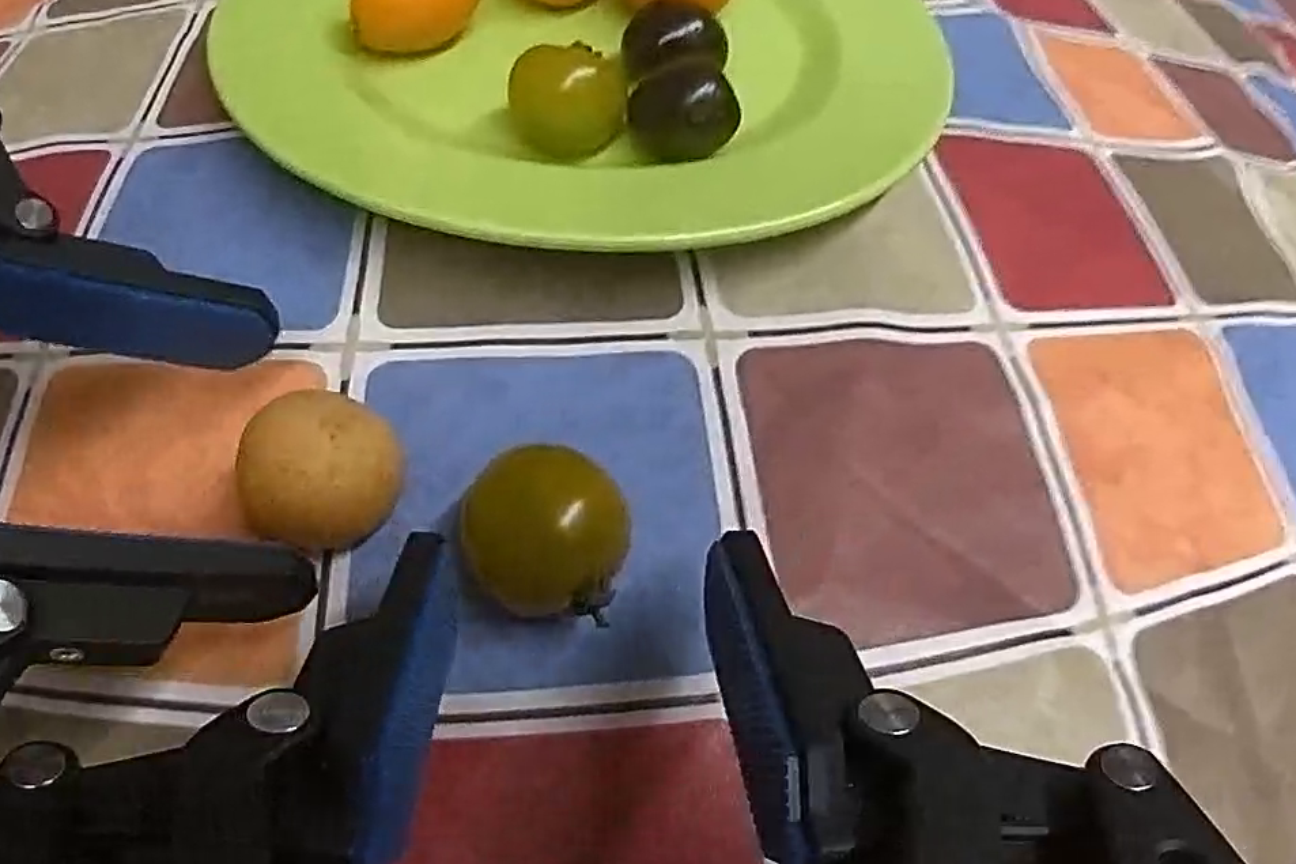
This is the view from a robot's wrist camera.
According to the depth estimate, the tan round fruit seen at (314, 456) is 12.8 cm from the camera.
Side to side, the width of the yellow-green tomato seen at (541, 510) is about 2.7 cm.
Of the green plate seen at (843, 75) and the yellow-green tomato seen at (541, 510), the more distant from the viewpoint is the green plate.
